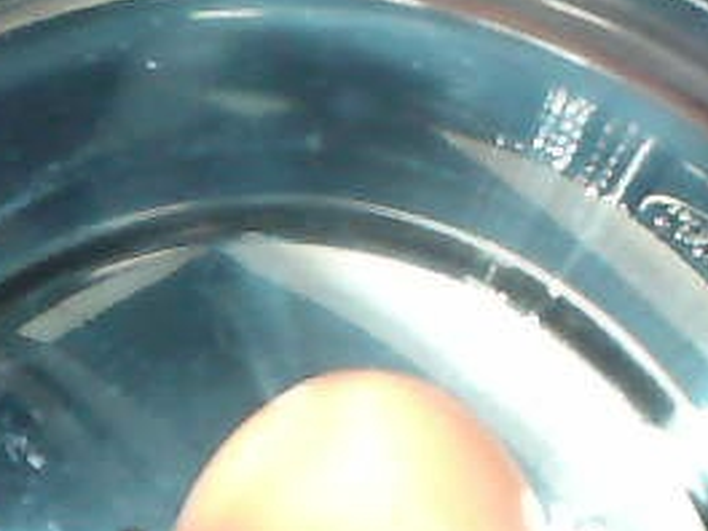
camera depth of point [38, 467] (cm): 16.0
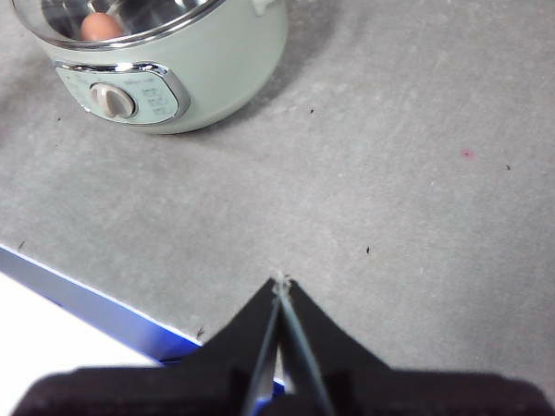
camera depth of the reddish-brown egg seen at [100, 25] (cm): 41.9
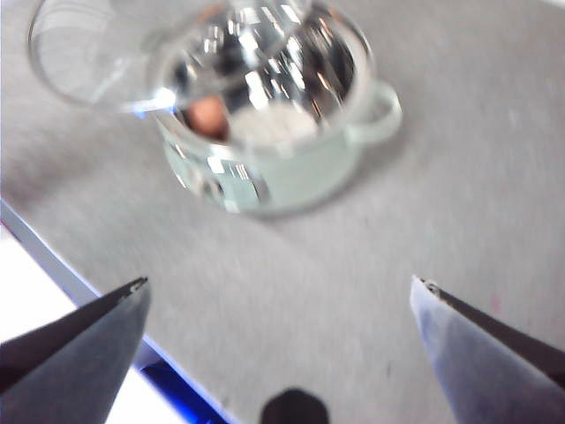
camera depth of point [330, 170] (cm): 41.6
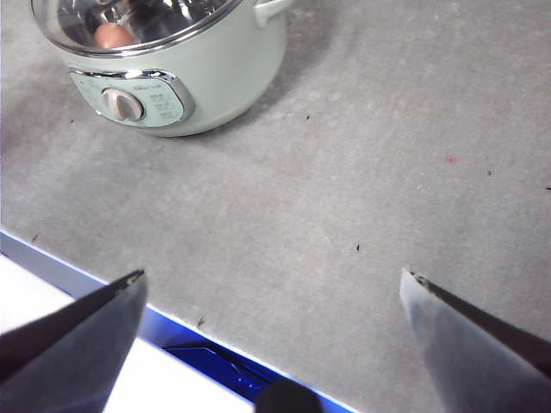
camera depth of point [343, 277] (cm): 35.4
